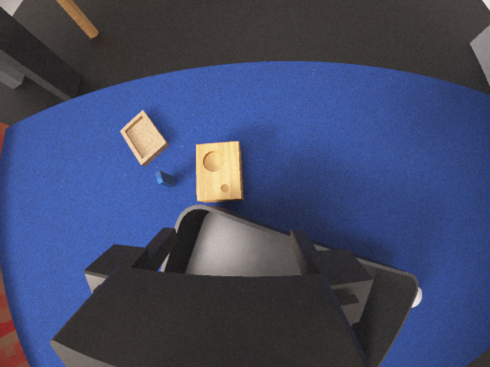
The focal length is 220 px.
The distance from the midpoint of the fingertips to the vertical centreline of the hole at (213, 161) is 8.5 cm.
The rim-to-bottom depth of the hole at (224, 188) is 0.5 cm.
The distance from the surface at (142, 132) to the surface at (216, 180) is 16.2 cm.
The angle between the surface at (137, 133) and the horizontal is 0°.
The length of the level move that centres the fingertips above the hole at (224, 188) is 4.9 cm.
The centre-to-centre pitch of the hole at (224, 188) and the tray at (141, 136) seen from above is 16.1 cm.
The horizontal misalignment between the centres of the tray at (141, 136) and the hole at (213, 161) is 13.3 cm.
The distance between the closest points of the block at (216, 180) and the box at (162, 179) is 4.3 cm.
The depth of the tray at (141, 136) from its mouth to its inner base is 0.8 cm.
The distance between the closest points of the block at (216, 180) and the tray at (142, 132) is 5.8 cm.
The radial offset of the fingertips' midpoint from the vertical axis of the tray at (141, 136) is 20.4 cm.
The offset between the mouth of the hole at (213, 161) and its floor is 0.8 cm.
